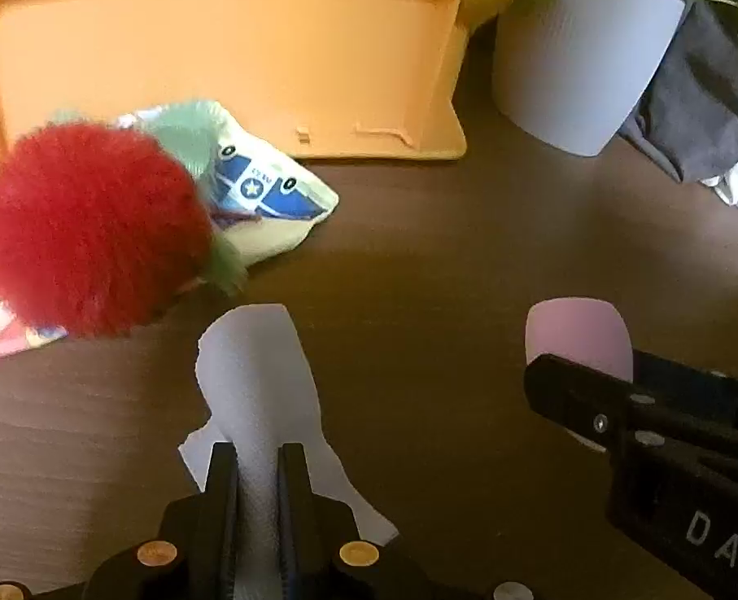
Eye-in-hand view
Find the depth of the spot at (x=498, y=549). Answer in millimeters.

roughly 144 mm

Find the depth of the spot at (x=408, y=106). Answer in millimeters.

roughly 254 mm

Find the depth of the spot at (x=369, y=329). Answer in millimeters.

roughly 190 mm

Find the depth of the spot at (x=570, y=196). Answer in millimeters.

roughly 309 mm

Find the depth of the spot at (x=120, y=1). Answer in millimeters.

roughly 157 mm

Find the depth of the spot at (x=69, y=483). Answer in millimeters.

roughly 122 mm

